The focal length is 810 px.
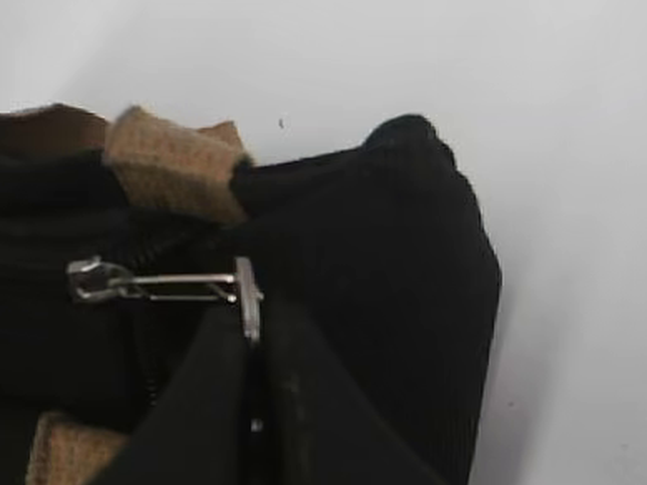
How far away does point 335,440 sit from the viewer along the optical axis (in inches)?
3.29

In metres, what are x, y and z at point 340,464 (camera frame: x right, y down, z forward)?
(0.002, 0.021, 0.079)

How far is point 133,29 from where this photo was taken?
0.387m

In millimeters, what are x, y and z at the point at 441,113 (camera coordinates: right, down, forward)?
(48, -53, 334)

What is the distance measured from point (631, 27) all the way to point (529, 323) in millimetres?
125

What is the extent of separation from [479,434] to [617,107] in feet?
0.440

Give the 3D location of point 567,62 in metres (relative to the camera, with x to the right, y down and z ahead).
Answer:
(0.096, -0.072, 0.328)

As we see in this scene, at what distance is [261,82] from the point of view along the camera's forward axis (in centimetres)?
35.9

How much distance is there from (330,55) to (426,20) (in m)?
0.043

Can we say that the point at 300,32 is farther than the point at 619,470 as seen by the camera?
Yes

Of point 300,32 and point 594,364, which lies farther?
point 300,32

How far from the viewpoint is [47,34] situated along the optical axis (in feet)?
1.307

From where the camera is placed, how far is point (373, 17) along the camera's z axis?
0.355 metres

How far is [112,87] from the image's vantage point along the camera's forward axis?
0.378 m

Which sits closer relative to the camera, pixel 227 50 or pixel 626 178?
pixel 626 178

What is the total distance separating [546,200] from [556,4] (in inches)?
3.35

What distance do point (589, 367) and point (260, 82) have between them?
0.585ft

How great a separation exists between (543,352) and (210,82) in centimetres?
18.3

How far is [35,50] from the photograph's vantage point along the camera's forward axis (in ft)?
1.300

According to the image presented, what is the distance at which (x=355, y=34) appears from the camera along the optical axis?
13.99 inches

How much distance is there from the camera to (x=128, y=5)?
15.46 inches
